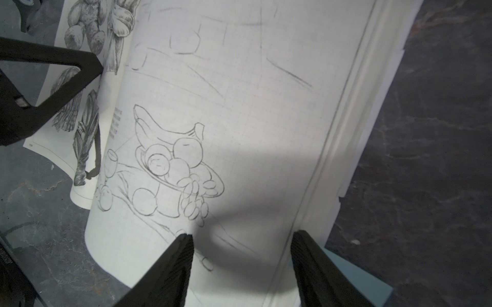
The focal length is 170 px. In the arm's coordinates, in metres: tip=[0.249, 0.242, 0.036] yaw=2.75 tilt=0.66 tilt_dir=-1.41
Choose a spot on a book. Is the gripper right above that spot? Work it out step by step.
Book: pixel (212, 139)
Where the gripper would land: (258, 229)
Error right in the image ≈ -0.015 m
Error up in the image ≈ 0.057 m
Image right, in the arm's axes = (cos(yaw), sin(yaw)) = (cos(2.75), sin(2.75)) = (-0.924, 0.382)
Image up, in the arm's axes = (-sin(yaw), cos(yaw)) = (-0.382, -0.924)
Move = error right × image right + error up × image up = -0.015 × (-0.924, 0.382) + 0.057 × (-0.382, -0.924) = (-0.008, -0.058) m
Target = tip + move = (0.249, 0.242) + (-0.008, -0.058) = (0.241, 0.184) m
Length of the move = √((-0.008)² + (-0.058)²) = 0.059 m
Lined up (within 0.02 m)? 0.059 ≥ 0.02, so no
